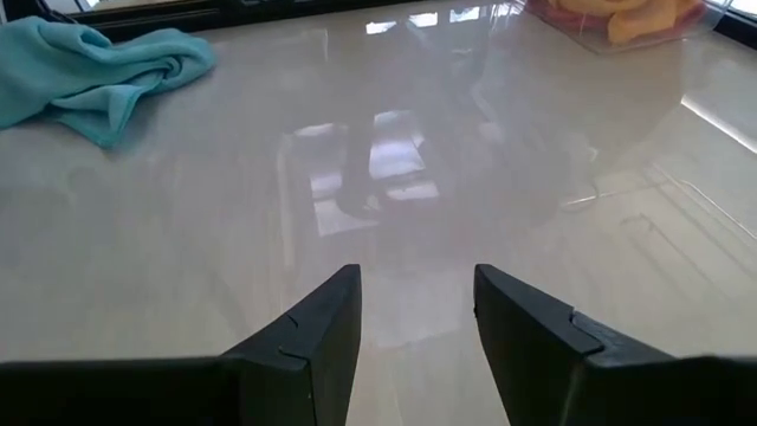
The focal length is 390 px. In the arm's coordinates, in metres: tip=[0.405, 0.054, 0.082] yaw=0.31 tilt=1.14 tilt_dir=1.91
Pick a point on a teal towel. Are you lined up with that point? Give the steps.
Teal towel: at (88, 71)
Where the gripper would land if it went straight down: (422, 395)
Offset right in the image ≈ -0.280 m
Offset up in the image ≈ 0.265 m
Image right, in the arm's axes = (cos(yaw), sin(yaw)) = (cos(0.31), sin(0.31)) = (0.952, 0.305)
Image up, in the arm's axes = (-sin(yaw), cos(yaw)) = (-0.305, 0.952)
Move = offset right × image right + offset up × image up = -0.280 × (0.952, 0.305) + 0.265 × (-0.305, 0.952) = (-0.347, 0.167) m
Goal = tip + move = (0.405, 0.054) + (-0.347, 0.167) = (0.058, 0.221) m
Length of the move = √((-0.347)² + 0.167²) = 0.385 m
Lined up (within 0.02 m)? 0.385 ≥ 0.02, so no
